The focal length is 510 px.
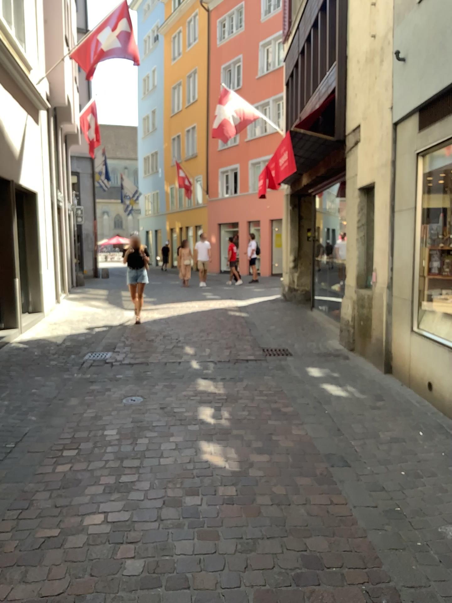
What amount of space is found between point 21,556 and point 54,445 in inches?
51.9

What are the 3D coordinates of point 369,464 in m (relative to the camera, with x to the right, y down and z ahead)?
(0.92, 1.06, 3.27)

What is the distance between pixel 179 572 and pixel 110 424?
196 cm

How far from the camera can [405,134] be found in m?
4.77

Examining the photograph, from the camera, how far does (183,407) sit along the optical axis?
171 inches

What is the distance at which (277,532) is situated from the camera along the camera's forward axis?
245 centimetres

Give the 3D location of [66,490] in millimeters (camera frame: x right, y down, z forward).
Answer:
(-922, 1088, 2906)

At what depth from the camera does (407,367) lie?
15.9ft

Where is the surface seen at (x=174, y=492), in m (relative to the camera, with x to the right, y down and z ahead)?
(-0.30, 1.08, 2.84)

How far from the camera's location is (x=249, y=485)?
293cm

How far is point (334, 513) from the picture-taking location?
2.64 metres

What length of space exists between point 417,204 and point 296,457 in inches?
102

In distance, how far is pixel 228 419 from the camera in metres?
4.06

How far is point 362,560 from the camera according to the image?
2.26m

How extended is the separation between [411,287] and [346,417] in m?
1.45

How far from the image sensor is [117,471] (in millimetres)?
3123

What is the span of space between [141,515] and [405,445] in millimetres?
1915
